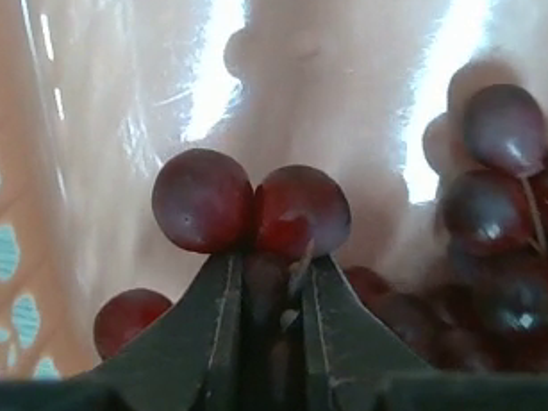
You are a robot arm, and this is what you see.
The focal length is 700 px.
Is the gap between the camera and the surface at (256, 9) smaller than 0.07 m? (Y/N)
N
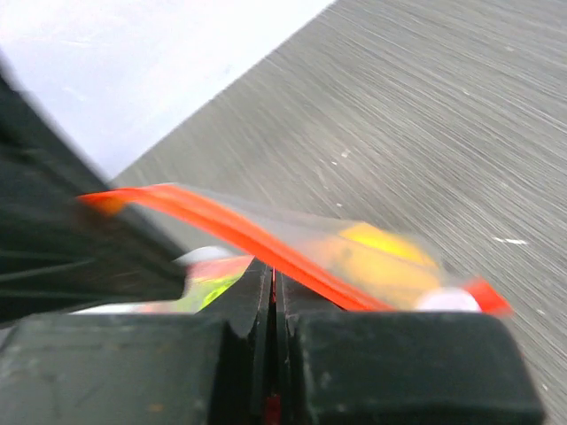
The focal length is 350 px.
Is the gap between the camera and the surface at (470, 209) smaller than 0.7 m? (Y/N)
Y
